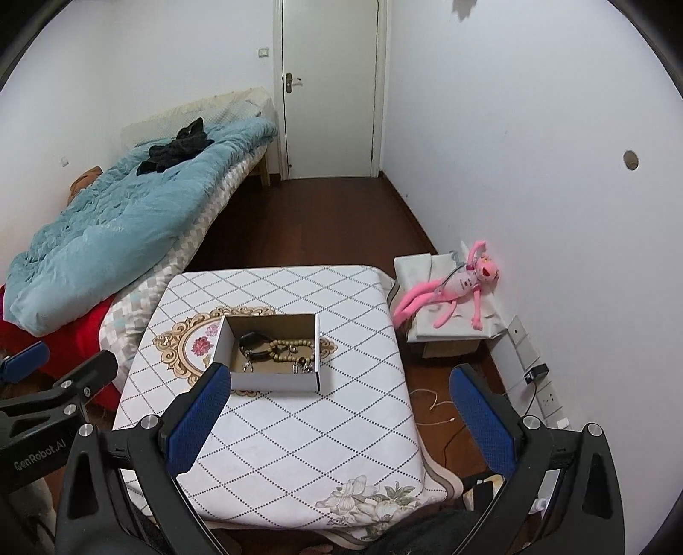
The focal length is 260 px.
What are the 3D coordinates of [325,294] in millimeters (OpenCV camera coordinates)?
(-34, 11, 598)

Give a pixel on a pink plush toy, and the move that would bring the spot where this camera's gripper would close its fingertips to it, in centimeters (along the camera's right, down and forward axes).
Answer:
[461,286], offset (43.9, -4.8, 75.4)

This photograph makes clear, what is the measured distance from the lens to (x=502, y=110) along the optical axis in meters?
0.60

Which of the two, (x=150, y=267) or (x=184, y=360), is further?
(x=150, y=267)

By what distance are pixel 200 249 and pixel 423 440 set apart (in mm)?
1560

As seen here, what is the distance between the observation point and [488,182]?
80.0 cm

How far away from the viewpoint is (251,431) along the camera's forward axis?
14.44 inches

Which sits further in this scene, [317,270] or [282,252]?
[282,252]

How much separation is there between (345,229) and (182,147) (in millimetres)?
1201

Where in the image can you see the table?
(299, 448)

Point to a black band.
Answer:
(252, 342)

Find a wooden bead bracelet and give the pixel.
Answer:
[292,345]

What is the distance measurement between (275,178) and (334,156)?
589 millimetres

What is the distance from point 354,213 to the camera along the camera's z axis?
1821 mm

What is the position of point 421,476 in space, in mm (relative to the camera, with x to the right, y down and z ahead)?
(127, 291, 322)

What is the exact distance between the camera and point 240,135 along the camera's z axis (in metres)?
1.37

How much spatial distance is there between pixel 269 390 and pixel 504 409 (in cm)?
41.5

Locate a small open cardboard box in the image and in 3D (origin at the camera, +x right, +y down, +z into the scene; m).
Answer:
[275, 382], at (-0.103, 0.150, 0.398)

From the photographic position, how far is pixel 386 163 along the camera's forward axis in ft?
7.03

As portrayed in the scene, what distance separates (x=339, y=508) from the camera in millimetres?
280

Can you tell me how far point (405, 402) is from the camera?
41.0 cm

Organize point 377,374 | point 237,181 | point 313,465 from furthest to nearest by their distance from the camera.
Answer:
1. point 237,181
2. point 377,374
3. point 313,465
